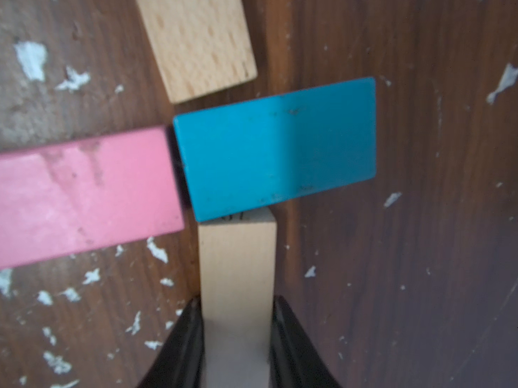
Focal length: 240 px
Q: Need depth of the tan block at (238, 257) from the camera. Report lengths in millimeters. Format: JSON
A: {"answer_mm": 71}
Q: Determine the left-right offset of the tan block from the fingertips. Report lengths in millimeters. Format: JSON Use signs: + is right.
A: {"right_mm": 3}
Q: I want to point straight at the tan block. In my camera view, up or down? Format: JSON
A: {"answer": "up"}
